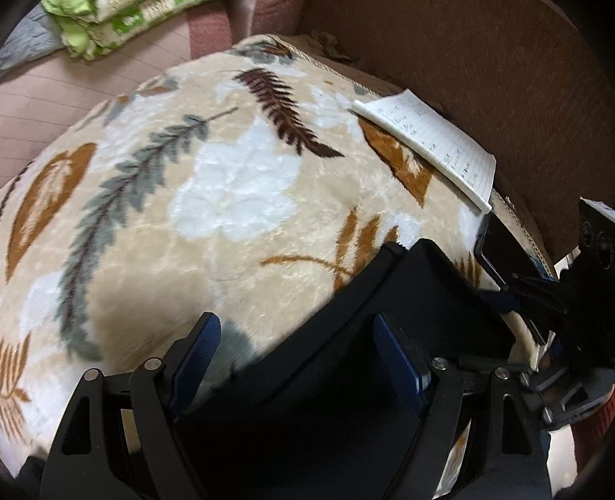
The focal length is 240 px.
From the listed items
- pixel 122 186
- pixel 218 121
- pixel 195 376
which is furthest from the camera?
pixel 218 121

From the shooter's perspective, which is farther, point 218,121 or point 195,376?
point 218,121

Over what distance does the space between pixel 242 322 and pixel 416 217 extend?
0.155 m

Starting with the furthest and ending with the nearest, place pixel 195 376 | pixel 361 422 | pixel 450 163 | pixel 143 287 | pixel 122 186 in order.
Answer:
1. pixel 450 163
2. pixel 122 186
3. pixel 143 287
4. pixel 361 422
5. pixel 195 376

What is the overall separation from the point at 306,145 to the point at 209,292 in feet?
0.468

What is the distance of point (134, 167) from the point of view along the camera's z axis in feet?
0.502

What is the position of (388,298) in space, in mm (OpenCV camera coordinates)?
(46, 27, 128)

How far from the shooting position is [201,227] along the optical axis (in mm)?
139

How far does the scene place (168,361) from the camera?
6.9cm

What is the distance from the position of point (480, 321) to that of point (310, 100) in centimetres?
26.9

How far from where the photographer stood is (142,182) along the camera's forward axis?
0.147 m

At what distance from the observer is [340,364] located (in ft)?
0.360

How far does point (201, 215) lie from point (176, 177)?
0.044 meters

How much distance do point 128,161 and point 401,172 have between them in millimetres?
250

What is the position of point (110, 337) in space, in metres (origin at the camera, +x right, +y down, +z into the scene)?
(-0.115, 0.052, 0.098)

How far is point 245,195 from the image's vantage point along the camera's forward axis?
6.13 inches

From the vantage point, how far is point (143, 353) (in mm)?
101

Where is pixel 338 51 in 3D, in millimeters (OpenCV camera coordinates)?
(66, -384, 343)

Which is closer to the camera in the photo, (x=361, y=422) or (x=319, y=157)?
(x=361, y=422)

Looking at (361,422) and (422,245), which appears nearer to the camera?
(361,422)

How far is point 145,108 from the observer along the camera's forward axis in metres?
0.194

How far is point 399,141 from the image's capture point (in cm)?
22.8

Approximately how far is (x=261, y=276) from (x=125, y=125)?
23.2 cm
